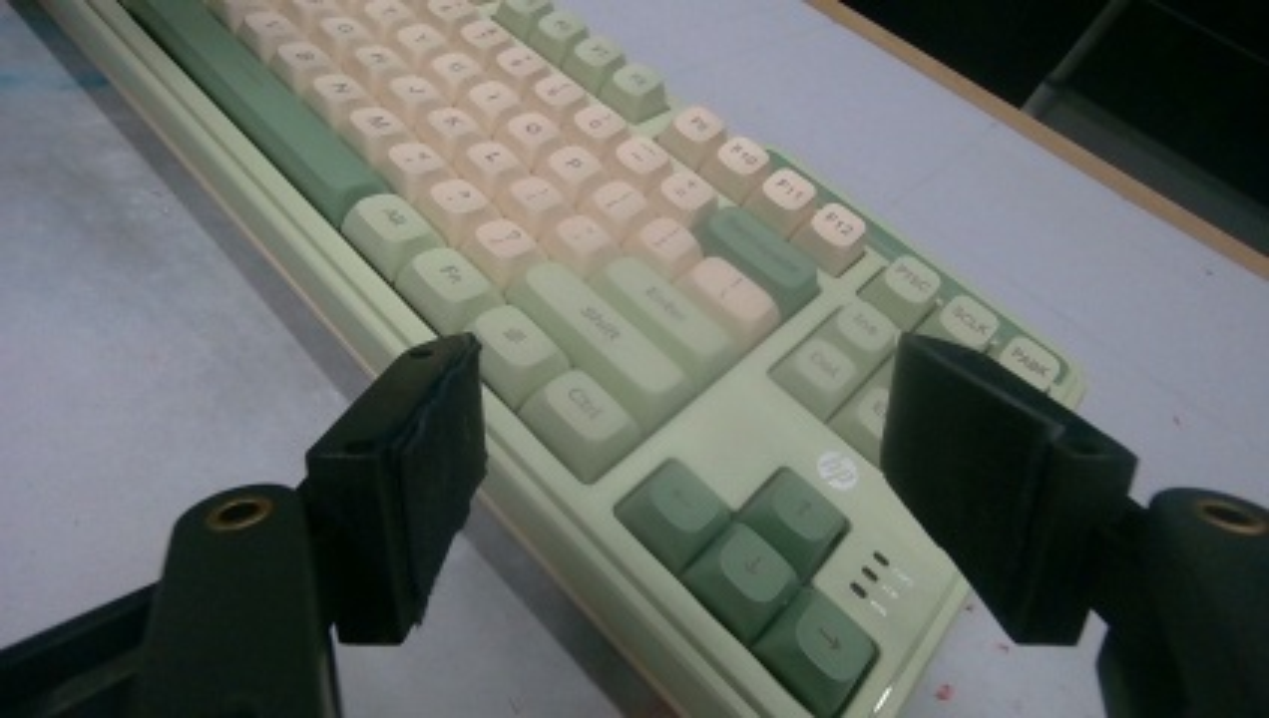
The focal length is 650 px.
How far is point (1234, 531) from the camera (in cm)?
6.0
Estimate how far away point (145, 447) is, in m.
0.141
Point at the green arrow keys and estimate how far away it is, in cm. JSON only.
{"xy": [743, 551], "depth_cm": 12.9}
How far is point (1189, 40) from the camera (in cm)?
122.6
